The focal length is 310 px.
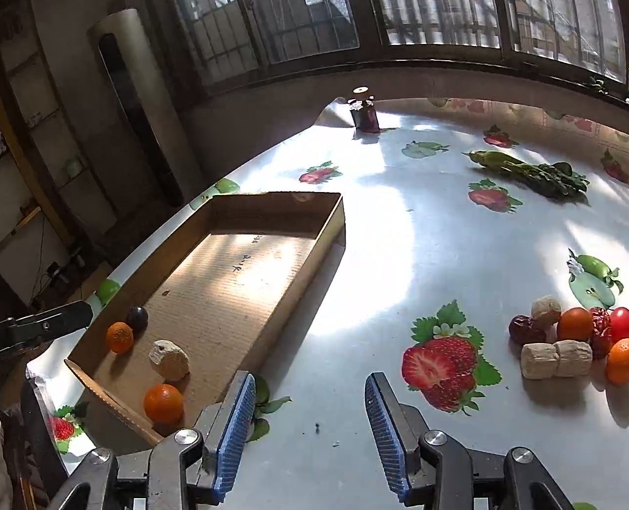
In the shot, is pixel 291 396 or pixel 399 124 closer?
pixel 291 396

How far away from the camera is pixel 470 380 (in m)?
0.178

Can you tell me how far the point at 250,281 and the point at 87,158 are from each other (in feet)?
6.279

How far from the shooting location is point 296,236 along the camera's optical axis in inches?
13.90

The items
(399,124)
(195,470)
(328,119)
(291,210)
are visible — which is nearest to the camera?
(195,470)

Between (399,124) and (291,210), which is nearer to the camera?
(291,210)

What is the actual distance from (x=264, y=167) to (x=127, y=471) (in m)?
0.543

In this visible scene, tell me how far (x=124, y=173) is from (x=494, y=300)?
2.099m

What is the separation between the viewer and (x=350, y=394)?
0.193 m

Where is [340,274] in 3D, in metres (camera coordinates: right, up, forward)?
(0.025, -0.019, 0.291)

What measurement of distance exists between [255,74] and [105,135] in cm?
100.8

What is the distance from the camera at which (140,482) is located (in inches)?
2.05

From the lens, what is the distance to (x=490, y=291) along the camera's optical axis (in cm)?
23.4

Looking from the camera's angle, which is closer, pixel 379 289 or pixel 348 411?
pixel 348 411

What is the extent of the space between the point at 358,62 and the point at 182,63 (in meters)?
1.310

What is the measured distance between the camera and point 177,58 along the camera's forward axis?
5.396 ft

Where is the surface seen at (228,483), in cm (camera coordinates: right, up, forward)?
(-2.3, -6.0, 6.2)

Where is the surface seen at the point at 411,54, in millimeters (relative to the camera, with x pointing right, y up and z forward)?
(438, 941, 1125)

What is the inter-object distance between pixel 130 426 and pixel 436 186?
432mm

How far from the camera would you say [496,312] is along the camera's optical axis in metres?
0.215

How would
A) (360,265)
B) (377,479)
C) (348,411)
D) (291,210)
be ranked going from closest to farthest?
(377,479) < (348,411) < (360,265) < (291,210)

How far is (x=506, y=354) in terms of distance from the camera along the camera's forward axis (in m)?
0.185

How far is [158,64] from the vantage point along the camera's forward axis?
1.525 meters
